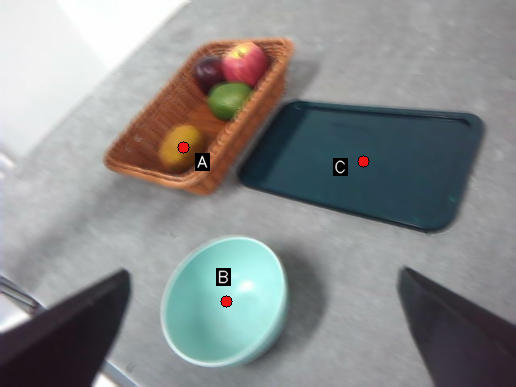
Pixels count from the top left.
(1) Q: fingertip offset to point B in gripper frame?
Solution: 3.9 centimetres to the left; 16.9 centimetres down; 20.6 centimetres forward
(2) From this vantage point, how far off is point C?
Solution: 43.0 centimetres
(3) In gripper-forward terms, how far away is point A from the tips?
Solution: 38.0 centimetres
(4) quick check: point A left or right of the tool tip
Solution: left
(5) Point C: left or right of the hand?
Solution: right
